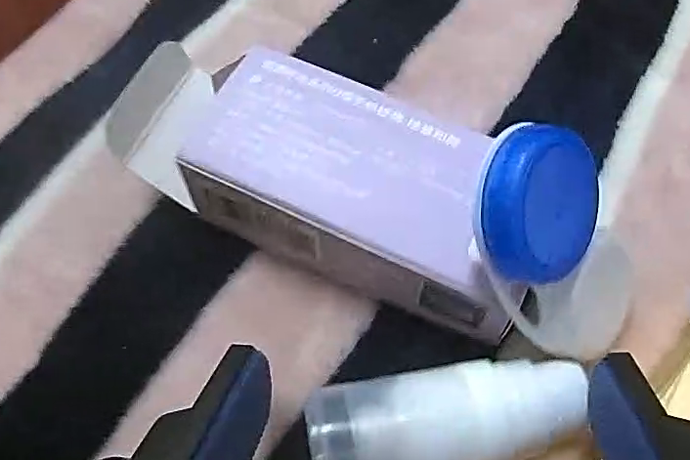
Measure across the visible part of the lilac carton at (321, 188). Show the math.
Actual size ≈ 4.5 cm
Edge pixels: (292, 260), (364, 86)
Size in pixels = √((364 − 292)² + (260 − 86)²) = 188 px
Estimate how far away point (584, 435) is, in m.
0.128
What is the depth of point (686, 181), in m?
0.163
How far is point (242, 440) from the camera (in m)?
0.099
